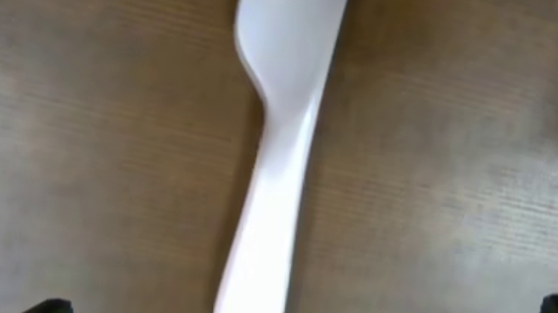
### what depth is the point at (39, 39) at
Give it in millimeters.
116 millimetres

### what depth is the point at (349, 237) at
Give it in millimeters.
142 millimetres

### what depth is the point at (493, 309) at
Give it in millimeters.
154 millimetres

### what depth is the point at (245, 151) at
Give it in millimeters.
128 millimetres

